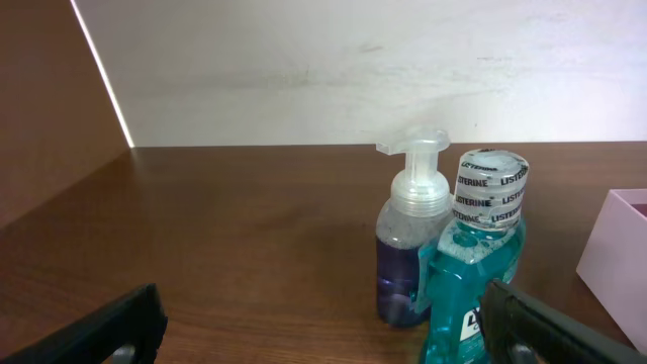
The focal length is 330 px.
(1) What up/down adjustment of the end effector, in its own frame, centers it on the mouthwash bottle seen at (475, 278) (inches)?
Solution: Move 1.7 in down.
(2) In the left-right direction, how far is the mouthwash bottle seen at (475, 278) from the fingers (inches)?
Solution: Close to 3.0 in right.
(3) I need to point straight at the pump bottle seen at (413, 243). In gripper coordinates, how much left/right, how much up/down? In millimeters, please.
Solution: It's 63 mm right and 67 mm down.
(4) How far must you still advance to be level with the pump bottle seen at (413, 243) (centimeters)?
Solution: Approximately 11.8 cm.
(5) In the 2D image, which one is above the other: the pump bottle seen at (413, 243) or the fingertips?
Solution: The pump bottle seen at (413, 243) appears above the fingertips in the 2D image.
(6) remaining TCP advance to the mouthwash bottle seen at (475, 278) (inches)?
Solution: Something like 2.1 in.
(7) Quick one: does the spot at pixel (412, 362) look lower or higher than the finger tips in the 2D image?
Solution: The spot at pixel (412, 362) is lower in the 2D image.
